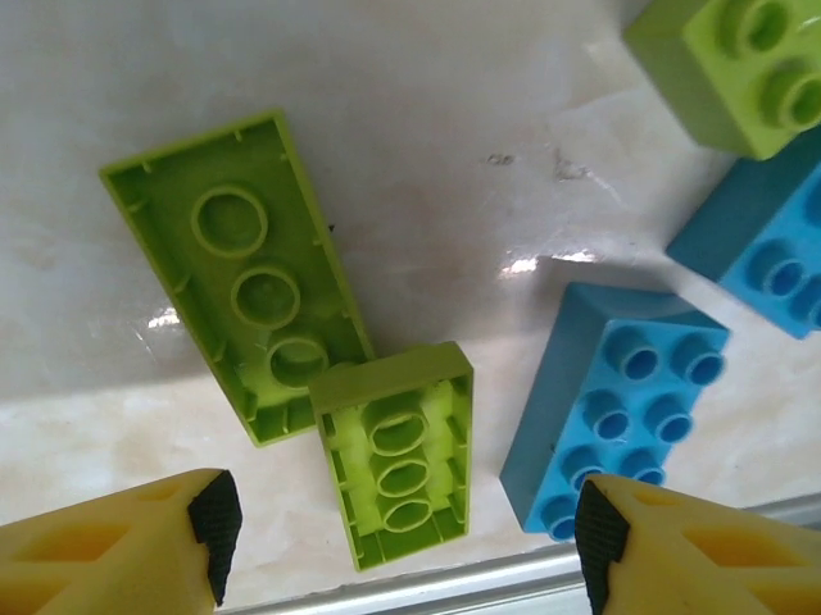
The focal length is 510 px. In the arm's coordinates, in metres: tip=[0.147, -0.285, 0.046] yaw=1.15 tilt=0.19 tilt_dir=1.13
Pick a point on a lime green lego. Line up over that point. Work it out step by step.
Lime green lego: at (398, 454)
Going straight down, the gripper lands at: (394, 448)
Gap right in the picture ≈ 0.001 m
Gap up in the picture ≈ -0.002 m
Picture right, in the arm's axes = (cos(yaw), sin(yaw)) = (cos(1.15), sin(1.15)) = (0.408, 0.913)
Picture up, in the arm's axes = (-sin(yaw), cos(yaw)) = (-0.913, 0.408)
Move = gap right * picture right + gap up * picture up = 0.001 * (0.408, 0.913) + (-0.002) * (-0.913, 0.408) = (0.002, 0.000) m
Goal = tip + move = (0.147, -0.285) + (0.002, 0.000) = (0.149, -0.285) m
Length of the move = sqrt(0.002^2 + 0.000^2) = 0.002 m
Lined up to begin with (within 0.02 m)? 0.002 < 0.02, so yes
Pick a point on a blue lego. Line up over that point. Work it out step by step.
Blue lego: at (616, 410)
Going straight down, the gripper lands at: (394, 448)
Gap right in the picture ≈ 0.049 m
Gap up in the picture ≈ 0.005 m
Picture right, in the arm's axes = (cos(yaw), sin(yaw)) = (cos(1.15), sin(1.15)) = (0.408, 0.913)
Picture up, in the arm's axes = (-sin(yaw), cos(yaw)) = (-0.913, 0.408)
Move = gap right * picture right + gap up * picture up = 0.049 * (0.408, 0.913) + 0.005 * (-0.913, 0.408) = (0.015, 0.047) m
Goal = tip + move = (0.147, -0.285) + (0.015, 0.047) = (0.162, -0.238) m
Length of the move = sqrt(0.015^2 + 0.047^2) = 0.049 m
Lined up to begin with (within 0.02 m)? 0.049 >= 0.02, so no
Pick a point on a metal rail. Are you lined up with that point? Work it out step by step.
Metal rail: at (448, 583)
Going straight down, the gripper lands at: (394, 448)
Gap right in the picture ≈ 0.021 m
Gap up in the picture ≈ -0.077 m
Picture right, in the arm's axes = (cos(yaw), sin(yaw)) = (cos(1.15), sin(1.15)) = (0.408, 0.913)
Picture up, in the arm's axes = (-sin(yaw), cos(yaw)) = (-0.913, 0.408)
Move = gap right * picture right + gap up * picture up = 0.021 * (0.408, 0.913) + (-0.077) * (-0.913, 0.408) = (0.079, -0.012) m
Goal = tip + move = (0.147, -0.285) + (0.079, -0.012) = (0.226, -0.297) m
Length of the move = sqrt(0.079^2 + (-0.012)^2) = 0.080 m
Lined up (within 0.02 m)? 0.080 >= 0.02, so no
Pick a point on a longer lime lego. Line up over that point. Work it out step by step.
Longer lime lego: at (236, 274)
Going straight down, the gripper lands at: (394, 448)
Gap right in the picture ≈ -0.028 m
Gap up in the picture ≈ 0.036 m
Picture right, in the arm's axes = (cos(yaw), sin(yaw)) = (cos(1.15), sin(1.15)) = (0.408, 0.913)
Picture up, in the arm's axes = (-sin(yaw), cos(yaw)) = (-0.913, 0.408)
Move = gap right * picture right + gap up * picture up = -0.028 * (0.408, 0.913) + 0.036 * (-0.913, 0.408) = (-0.044, -0.011) m
Goal = tip + move = (0.147, -0.285) + (-0.044, -0.011) = (0.103, -0.296) m
Length of the move = sqrt((-0.044)^2 + (-0.011)^2) = 0.045 m
Lined up to begin with (within 0.02 m)? 0.045 >= 0.02, so no
